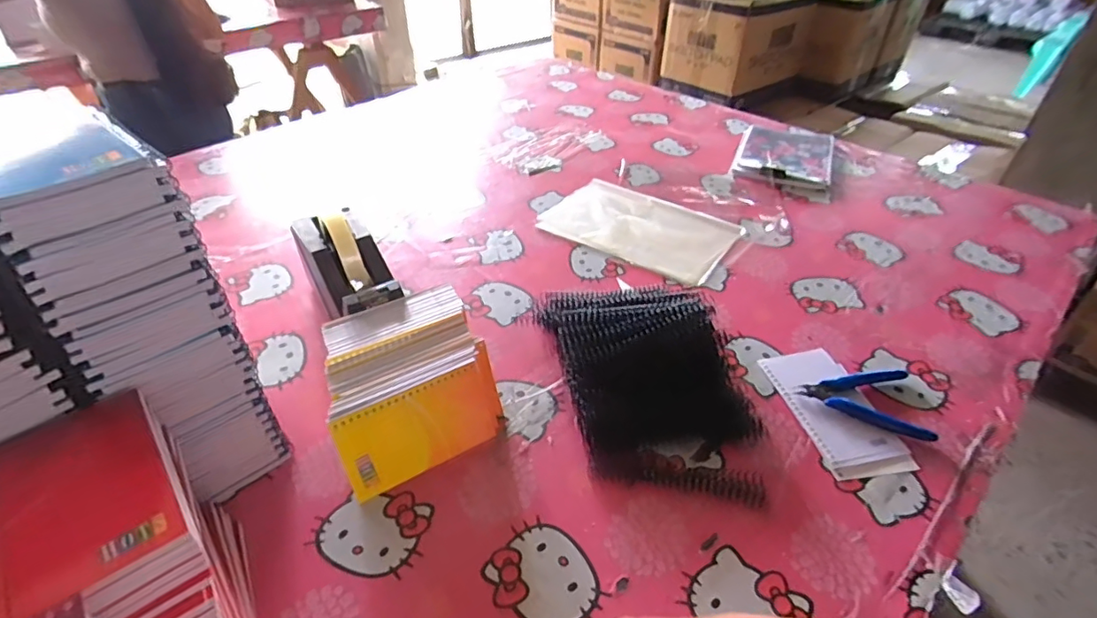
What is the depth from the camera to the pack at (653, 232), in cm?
80.0
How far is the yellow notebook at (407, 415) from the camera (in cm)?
48.3
